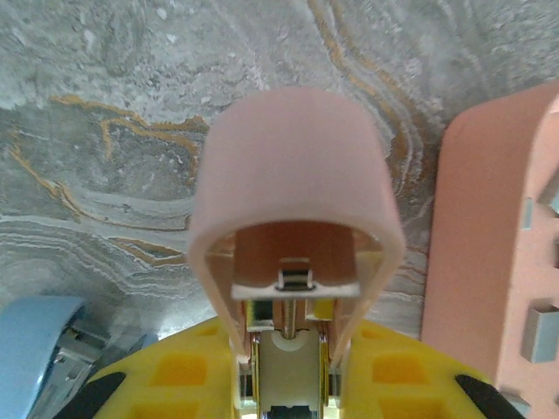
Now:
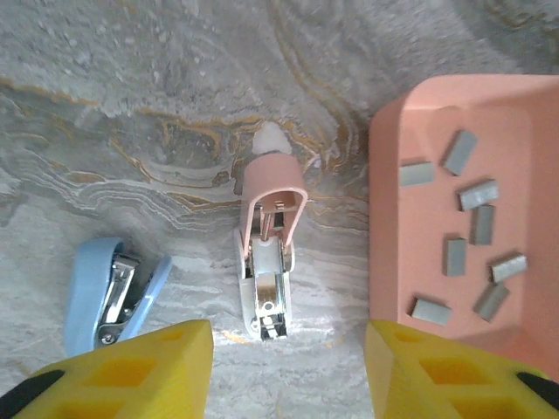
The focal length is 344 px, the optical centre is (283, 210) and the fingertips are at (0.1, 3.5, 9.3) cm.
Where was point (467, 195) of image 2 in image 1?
out of view
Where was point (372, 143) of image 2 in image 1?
[446, 164]
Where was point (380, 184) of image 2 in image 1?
[463, 227]
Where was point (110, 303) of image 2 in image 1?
out of view
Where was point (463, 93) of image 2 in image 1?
out of view
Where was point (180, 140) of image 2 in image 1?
[132, 153]
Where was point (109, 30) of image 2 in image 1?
out of view
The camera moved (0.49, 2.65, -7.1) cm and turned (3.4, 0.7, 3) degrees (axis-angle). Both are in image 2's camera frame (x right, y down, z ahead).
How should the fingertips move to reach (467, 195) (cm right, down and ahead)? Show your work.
In image 1: out of view, so can't triangulate
Estimated depth ≈ 20.9 cm
Right of the camera = (x − centre x) × depth ÷ focal length = (467 − 283) × 20.9 ÷ 344 = 11.2 cm
Down from the camera = (y − centre y) × depth ÷ focal length = (195 − 210) × 20.9 ÷ 344 = -0.9 cm
Offset = (right, down, depth) − fingertips = (11.2, -0.9, 20.9) − (0.1, 3.5, 9.3) = (11.1, -4.4, 11.6) cm
Between the fingers? no
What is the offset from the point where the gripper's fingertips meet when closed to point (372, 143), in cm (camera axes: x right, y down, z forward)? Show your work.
In image 1: (446, 164)
Lens distortion: small
Without the rotation = (446, 164) rotated by (-3.4, -0.7, -3) degrees = (438, 177)
Parallax in x = 438 − 372 = 66 px
Pixels from centre = 438 − 283 = 155 px
Depth = (focal length × move right − pixels from centre × move ahead) ÷ parallax = (344 × 0.49 − 155 × (-7.1)) ÷ 66 = (168.56 − (-1100.5)) ÷ 66 = 1269.06 ÷ 66 = 19.2 cm
Right of the camera = (x − centre x) × depth ÷ focal length = (372 − 283) × 19.2 ÷ 344 = 5.0 cm
Down from the camera = (y − centre y) × depth ÷ focal length = (143 − 210) × 19.2 ÷ 344 = -3.7 cm
Offset = (right, down, depth) − fingertips = (5.0, -3.7, 19.2) − (0.1, 3.5, 9.3) = (4.9, -7.2, 9.9) cm
Between the fingers? no
